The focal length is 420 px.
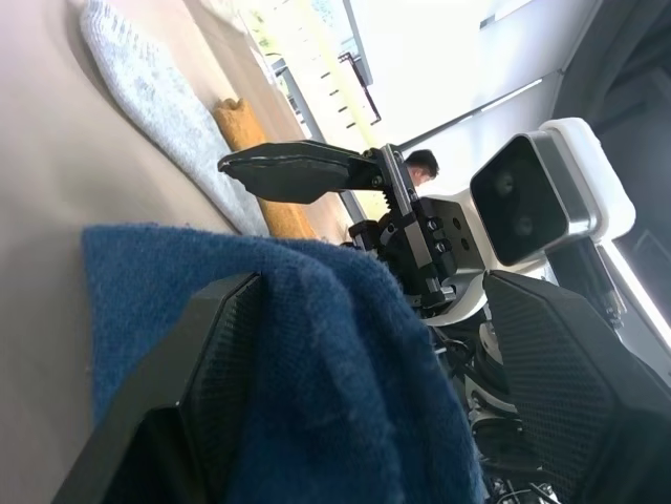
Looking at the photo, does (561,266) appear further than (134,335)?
Yes

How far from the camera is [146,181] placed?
17.9cm

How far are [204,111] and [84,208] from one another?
154 mm

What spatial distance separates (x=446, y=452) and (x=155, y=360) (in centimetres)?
5.8

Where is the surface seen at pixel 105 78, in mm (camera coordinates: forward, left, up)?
(182, 103, 79)

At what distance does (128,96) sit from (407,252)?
0.15 metres

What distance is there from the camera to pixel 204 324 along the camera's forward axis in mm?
73

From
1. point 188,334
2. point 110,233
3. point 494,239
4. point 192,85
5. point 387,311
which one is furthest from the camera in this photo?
point 192,85

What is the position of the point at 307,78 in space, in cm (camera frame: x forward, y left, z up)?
(41.0, 2.9, 17.7)

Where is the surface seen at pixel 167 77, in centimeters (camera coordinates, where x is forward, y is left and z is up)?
(24.0, 10.0, 10.5)

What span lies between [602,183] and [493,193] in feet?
0.12

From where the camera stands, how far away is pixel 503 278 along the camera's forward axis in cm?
9.5

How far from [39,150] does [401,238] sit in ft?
0.44

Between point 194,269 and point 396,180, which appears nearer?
point 194,269

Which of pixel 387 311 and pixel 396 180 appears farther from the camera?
pixel 396 180

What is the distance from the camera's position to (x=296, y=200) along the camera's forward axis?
0.17m

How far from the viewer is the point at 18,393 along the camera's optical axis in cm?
9.1

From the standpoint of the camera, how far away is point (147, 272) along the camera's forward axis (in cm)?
11.4

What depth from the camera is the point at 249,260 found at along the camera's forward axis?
0.10m

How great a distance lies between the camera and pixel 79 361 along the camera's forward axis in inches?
4.16

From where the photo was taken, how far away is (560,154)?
136 millimetres

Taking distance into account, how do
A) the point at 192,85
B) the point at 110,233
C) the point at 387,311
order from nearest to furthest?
the point at 387,311 < the point at 110,233 < the point at 192,85

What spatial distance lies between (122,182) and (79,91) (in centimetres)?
4.1
